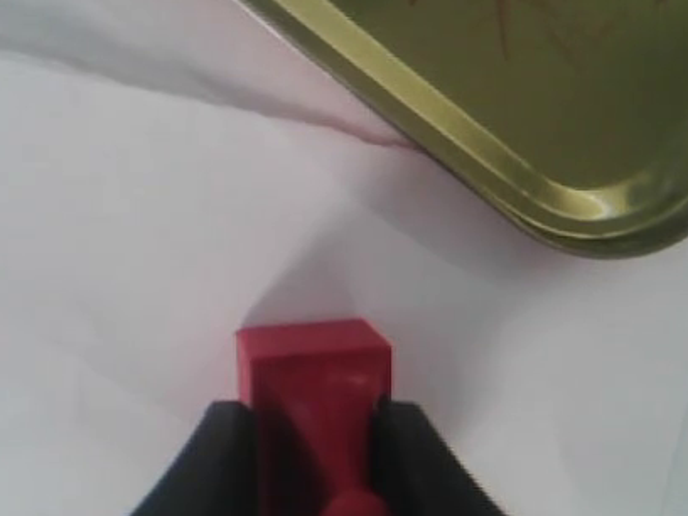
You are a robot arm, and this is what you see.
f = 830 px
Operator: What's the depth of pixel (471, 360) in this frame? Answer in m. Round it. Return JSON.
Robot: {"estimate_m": 0.14}
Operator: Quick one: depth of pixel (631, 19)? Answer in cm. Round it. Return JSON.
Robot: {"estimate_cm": 13}
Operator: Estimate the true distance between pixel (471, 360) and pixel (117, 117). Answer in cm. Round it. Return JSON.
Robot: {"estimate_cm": 7}
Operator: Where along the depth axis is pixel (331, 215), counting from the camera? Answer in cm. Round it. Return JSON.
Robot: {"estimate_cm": 13}
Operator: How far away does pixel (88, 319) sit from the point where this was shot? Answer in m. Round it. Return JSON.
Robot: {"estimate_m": 0.12}
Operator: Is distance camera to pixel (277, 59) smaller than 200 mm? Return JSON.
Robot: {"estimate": true}
